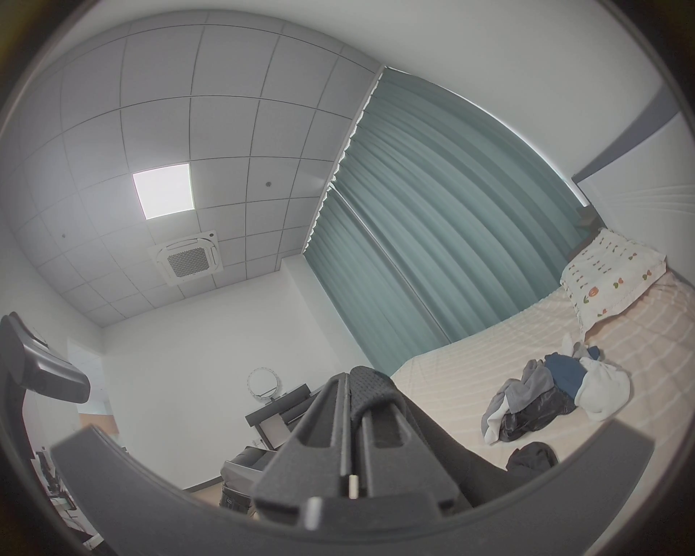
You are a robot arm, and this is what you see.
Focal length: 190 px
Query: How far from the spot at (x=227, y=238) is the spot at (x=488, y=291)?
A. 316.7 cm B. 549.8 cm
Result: A.
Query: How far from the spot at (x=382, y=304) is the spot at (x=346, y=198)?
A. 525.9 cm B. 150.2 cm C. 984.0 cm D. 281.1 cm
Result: B.
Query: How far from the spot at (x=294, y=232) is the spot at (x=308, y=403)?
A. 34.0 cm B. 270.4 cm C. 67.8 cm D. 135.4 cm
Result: B.
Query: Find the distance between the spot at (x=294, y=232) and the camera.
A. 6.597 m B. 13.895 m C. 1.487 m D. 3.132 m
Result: D.
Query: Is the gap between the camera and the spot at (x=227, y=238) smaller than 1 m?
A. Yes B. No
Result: B.
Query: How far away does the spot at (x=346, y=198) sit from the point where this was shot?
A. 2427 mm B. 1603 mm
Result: A.
